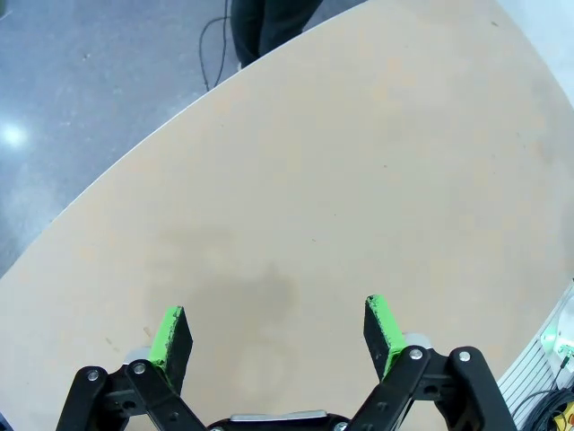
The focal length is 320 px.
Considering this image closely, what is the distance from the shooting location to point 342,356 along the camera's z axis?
37.7 cm

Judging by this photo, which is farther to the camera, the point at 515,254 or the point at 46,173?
the point at 46,173

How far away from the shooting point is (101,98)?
4.155ft

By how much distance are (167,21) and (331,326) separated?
1.63m

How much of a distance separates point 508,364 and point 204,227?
0.49 m

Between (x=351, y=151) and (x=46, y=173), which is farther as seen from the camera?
(x=46, y=173)

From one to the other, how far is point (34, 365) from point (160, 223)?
30.4cm

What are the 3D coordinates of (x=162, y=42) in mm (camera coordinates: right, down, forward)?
(-632, -911, 1301)

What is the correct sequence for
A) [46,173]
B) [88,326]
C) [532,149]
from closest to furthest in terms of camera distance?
[88,326] → [532,149] → [46,173]

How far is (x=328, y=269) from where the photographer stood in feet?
1.25

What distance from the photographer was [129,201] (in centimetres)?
36.0

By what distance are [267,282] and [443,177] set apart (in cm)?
27.0

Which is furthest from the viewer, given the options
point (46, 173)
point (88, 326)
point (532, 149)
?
point (46, 173)

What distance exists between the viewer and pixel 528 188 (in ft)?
1.39

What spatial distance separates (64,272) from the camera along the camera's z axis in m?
0.35

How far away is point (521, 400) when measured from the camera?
1.840 feet

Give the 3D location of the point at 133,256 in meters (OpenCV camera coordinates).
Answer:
(-0.193, 0.031, 0.359)

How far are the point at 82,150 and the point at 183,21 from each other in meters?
0.80

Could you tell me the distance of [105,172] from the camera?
1.171 feet

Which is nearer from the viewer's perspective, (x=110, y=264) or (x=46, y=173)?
(x=110, y=264)

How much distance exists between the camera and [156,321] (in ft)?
1.18

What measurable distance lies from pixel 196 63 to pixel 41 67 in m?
0.95

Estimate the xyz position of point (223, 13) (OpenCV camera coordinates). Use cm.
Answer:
(-34.5, -108.2, 133.6)
